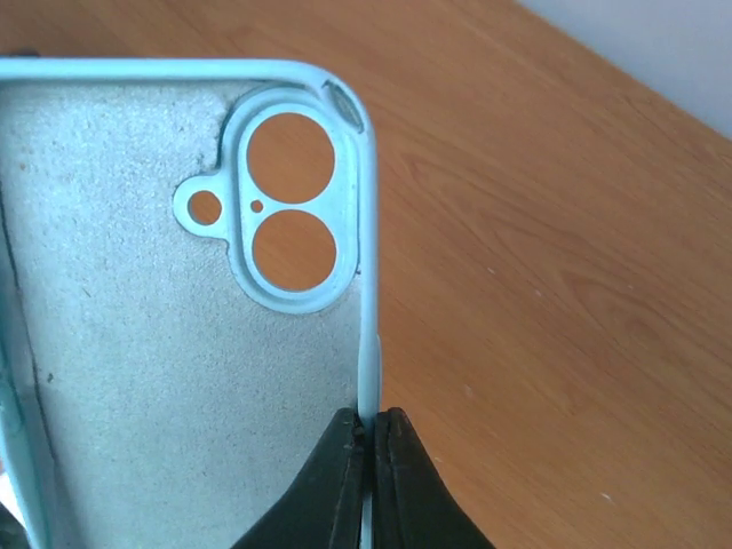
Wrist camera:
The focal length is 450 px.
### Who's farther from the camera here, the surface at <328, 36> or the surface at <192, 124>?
The surface at <328, 36>.

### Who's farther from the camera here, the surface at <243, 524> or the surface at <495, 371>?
The surface at <495, 371>.

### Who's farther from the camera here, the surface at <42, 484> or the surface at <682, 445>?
The surface at <682, 445>.

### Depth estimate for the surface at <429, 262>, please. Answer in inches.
12.4 in.

